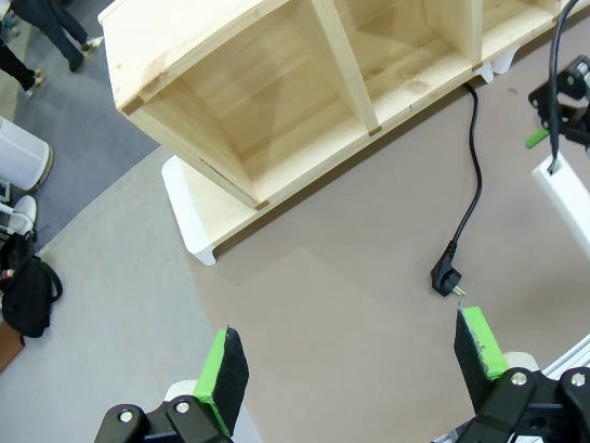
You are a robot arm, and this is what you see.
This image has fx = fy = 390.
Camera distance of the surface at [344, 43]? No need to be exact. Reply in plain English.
Around 0.4 m.
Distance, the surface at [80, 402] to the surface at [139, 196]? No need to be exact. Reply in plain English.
The distance is about 1.1 m.
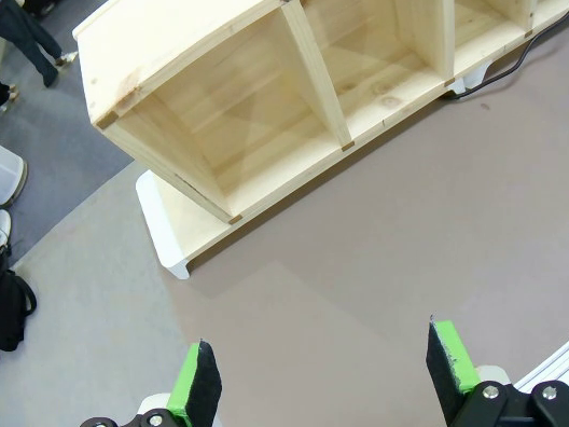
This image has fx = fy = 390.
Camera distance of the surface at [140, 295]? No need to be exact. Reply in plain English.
Around 1.6 m.
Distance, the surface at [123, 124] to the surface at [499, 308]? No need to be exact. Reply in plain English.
The distance is about 0.5 m.
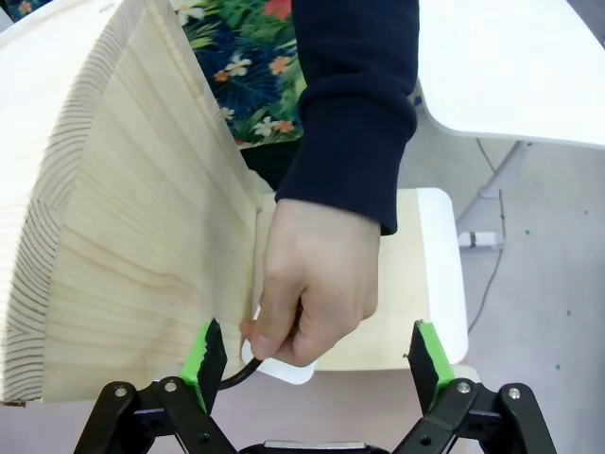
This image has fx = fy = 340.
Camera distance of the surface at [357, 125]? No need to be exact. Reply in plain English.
Around 0.2 m.
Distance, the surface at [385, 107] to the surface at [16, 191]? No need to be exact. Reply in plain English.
The distance is about 0.2 m.
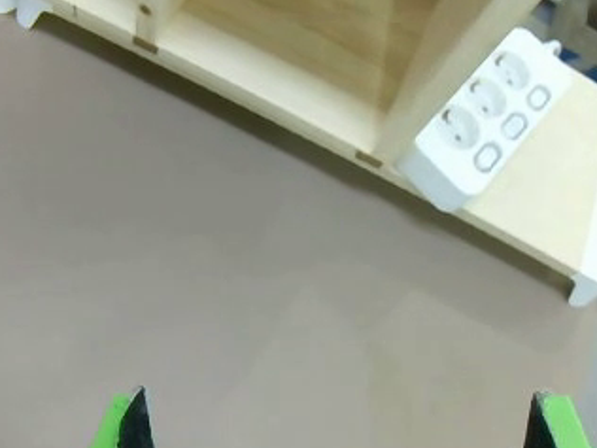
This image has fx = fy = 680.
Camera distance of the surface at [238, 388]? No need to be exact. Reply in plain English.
Around 0.5 m.
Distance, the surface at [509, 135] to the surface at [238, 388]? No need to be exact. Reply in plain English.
The distance is about 0.3 m.
